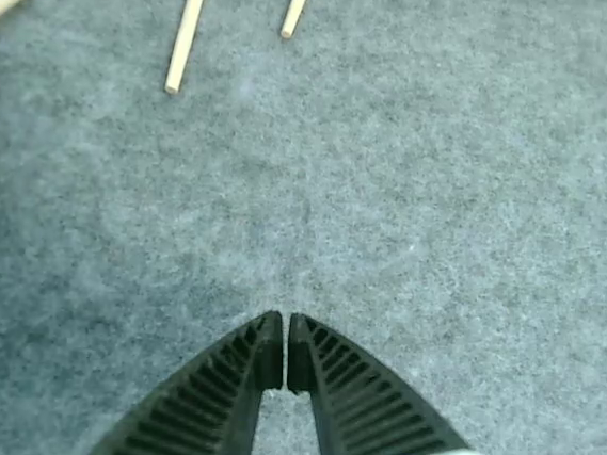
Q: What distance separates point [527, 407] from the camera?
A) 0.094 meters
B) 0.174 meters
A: B
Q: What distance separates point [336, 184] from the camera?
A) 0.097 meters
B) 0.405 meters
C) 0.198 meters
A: C
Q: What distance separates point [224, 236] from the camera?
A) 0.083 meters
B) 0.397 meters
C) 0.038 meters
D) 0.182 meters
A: D
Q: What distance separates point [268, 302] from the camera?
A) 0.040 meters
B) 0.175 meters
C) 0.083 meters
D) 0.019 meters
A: B
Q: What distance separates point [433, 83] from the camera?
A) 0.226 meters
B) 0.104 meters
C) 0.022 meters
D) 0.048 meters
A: A
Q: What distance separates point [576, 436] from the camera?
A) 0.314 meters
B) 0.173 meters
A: B
